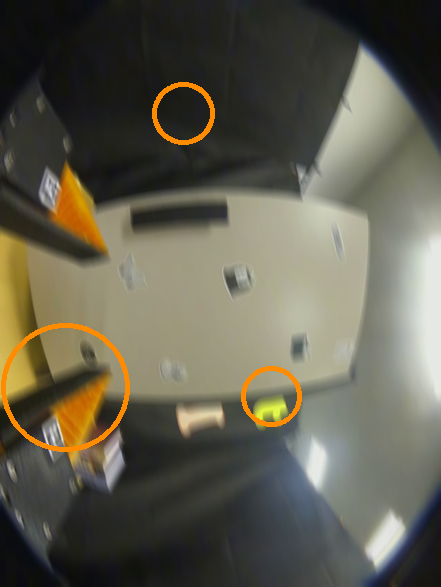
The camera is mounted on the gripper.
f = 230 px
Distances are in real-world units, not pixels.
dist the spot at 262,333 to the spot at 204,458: 1215 millimeters
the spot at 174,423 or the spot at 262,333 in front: the spot at 262,333
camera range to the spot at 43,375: 353 millimeters
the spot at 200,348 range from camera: 328 millimeters
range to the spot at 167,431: 1101 millimeters
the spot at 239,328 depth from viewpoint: 325 millimeters
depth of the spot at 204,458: 1103 millimeters
